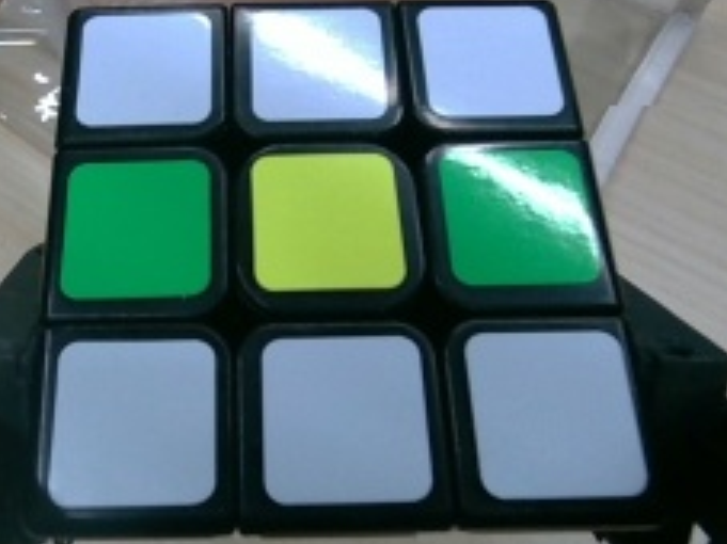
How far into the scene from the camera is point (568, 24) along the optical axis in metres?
0.29

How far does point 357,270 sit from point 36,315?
0.04 meters

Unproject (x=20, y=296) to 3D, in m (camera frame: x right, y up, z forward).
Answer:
(-0.040, -0.003, 0.077)

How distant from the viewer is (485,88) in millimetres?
85

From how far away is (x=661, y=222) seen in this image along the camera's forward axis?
0.25m

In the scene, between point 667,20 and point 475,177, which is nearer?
point 475,177

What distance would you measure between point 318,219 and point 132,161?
22 millimetres

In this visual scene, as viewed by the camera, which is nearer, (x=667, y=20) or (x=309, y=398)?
(x=309, y=398)

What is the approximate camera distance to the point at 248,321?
75mm

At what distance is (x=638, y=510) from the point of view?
0.234ft

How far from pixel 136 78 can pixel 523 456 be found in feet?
0.20

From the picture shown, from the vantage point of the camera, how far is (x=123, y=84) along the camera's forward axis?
79 mm

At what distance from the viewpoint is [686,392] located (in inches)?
3.04

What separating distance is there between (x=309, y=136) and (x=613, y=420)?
1.70 inches

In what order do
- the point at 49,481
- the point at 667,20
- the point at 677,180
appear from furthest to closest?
the point at 667,20, the point at 677,180, the point at 49,481

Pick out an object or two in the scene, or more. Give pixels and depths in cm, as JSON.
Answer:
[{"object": "puzzle cube", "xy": [331, 260], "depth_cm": 7.5}]

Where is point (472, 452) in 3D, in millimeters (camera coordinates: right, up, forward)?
(10, -17, 71)

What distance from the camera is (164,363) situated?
69mm
